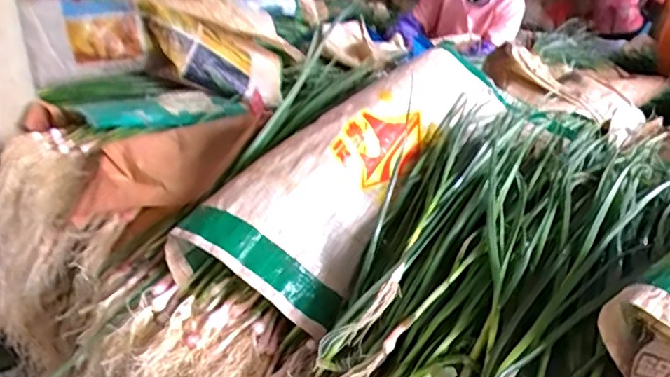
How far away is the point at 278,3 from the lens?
6.406 feet

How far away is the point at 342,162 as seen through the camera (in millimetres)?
635

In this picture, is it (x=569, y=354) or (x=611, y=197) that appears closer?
(x=569, y=354)

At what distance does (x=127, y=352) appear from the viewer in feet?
1.928

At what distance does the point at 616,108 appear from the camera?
112.6 centimetres

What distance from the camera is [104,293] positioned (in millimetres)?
651

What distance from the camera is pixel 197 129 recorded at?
0.817m

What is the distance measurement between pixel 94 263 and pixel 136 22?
391 millimetres

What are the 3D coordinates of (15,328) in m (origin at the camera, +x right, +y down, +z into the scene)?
(-0.480, 0.210, 0.818)

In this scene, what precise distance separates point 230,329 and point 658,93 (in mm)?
2577

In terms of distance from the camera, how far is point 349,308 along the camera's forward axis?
51.9cm

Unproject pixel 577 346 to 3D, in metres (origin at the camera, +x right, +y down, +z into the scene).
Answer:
(0.190, 0.124, 0.426)

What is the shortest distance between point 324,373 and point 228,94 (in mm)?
621

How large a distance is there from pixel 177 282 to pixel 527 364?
0.376 m

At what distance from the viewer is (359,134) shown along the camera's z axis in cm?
65.5

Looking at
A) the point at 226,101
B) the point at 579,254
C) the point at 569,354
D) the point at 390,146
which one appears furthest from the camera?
the point at 226,101

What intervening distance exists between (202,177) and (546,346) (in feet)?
1.563

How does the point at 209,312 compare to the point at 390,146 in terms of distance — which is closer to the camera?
the point at 209,312

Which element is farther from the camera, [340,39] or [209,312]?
[340,39]

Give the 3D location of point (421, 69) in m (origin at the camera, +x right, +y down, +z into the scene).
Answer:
(0.116, -0.160, 0.730)

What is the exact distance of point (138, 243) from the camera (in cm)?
69.5

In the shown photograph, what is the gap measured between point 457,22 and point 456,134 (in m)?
1.597

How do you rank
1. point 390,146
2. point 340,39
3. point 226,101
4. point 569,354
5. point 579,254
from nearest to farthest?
point 569,354 → point 579,254 → point 390,146 → point 226,101 → point 340,39
